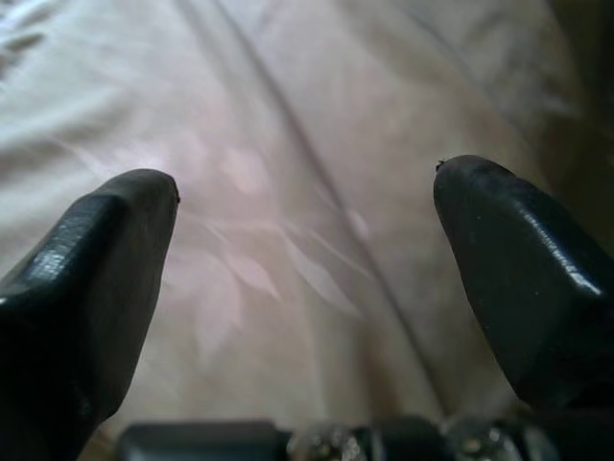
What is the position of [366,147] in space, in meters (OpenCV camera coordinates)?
(0.027, -0.035, 0.171)

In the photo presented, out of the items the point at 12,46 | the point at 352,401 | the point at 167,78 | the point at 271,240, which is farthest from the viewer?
the point at 12,46

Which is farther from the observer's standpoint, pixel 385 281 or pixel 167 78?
pixel 167 78

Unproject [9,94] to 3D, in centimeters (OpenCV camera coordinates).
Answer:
(-18.1, -8.1, 23.3)

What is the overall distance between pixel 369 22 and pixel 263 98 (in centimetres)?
6.6

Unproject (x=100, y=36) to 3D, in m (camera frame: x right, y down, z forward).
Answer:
(-0.128, -0.119, 0.236)

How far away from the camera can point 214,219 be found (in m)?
0.174

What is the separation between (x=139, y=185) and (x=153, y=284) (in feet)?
0.073

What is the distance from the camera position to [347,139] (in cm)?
17.4

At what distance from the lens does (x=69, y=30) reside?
0.248 metres

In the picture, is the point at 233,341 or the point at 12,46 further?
the point at 12,46

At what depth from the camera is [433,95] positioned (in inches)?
6.80

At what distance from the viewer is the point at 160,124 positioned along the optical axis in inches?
7.83

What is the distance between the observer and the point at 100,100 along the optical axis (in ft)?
0.704

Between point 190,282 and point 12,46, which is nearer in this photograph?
point 190,282

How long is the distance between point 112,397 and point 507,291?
0.245 feet

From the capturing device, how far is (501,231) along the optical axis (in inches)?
2.82

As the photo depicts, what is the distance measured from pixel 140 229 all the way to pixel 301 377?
0.310 feet

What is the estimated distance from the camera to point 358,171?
6.61 inches

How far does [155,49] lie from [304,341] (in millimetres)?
184

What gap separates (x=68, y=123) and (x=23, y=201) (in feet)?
0.160

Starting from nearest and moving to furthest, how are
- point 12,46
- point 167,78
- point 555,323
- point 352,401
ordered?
point 555,323 → point 352,401 → point 167,78 → point 12,46

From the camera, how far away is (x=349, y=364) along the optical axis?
0.468ft
